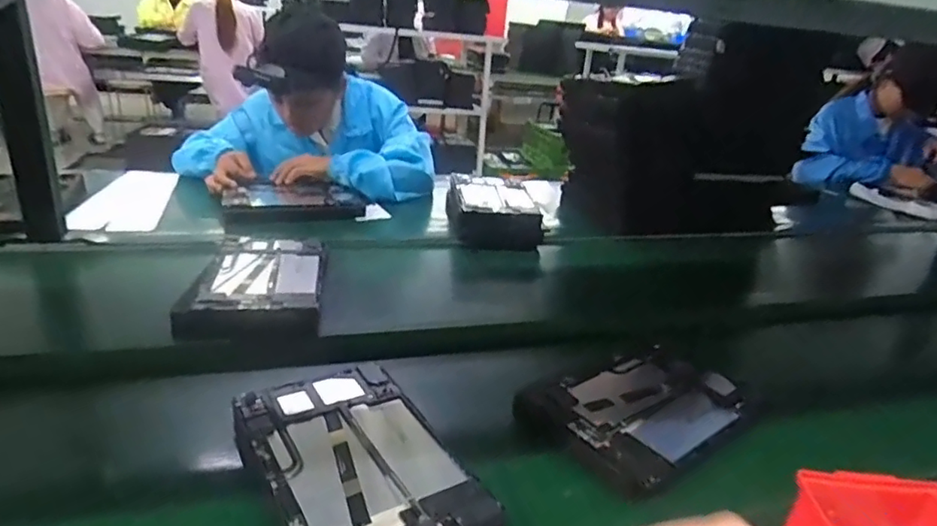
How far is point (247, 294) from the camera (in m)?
0.79
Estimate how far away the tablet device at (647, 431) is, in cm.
60.8
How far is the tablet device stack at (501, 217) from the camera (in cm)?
112.5
